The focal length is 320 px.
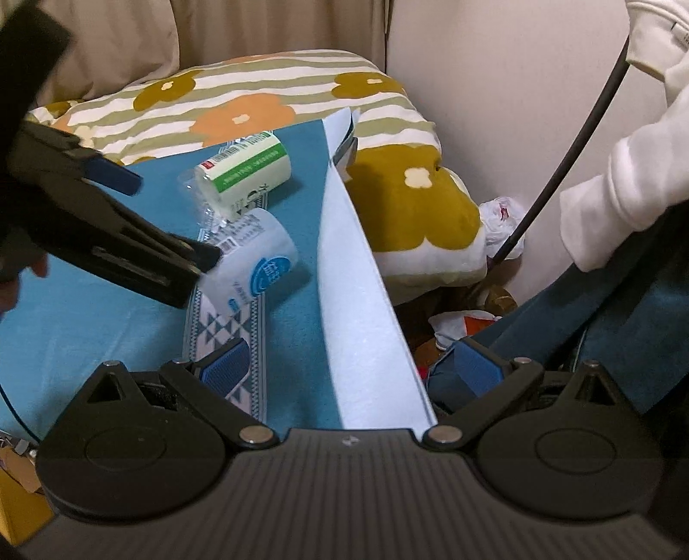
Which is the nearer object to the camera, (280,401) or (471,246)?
(280,401)

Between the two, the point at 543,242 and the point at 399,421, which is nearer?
the point at 399,421

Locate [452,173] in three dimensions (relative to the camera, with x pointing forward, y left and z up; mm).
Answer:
(595, -205, 187)

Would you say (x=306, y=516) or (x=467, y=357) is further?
(x=467, y=357)

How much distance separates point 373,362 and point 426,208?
359mm

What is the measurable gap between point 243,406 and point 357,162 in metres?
0.425

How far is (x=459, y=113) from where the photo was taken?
0.804 metres

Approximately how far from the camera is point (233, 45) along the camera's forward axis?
1.078 metres

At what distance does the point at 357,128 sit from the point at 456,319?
1.512ft

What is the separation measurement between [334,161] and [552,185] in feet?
0.967

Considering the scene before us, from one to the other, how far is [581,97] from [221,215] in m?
0.601

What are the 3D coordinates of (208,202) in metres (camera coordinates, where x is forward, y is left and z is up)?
(0.290, 0.138, 0.064)

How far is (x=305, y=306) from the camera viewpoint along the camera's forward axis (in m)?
0.253

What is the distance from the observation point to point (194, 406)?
0.064 metres

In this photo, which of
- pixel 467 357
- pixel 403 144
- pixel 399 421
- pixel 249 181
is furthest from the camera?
pixel 403 144

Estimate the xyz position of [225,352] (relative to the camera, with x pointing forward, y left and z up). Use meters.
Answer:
(0.110, 0.046, -0.031)

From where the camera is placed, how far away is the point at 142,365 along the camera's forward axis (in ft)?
0.708

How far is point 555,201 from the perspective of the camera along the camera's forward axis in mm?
554

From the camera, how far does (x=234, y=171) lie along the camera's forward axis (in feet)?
0.889

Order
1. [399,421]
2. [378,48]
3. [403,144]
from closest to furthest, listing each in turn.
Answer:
[399,421]
[403,144]
[378,48]

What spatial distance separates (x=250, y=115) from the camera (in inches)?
29.75

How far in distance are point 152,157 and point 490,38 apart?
2.900ft

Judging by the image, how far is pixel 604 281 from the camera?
152 mm
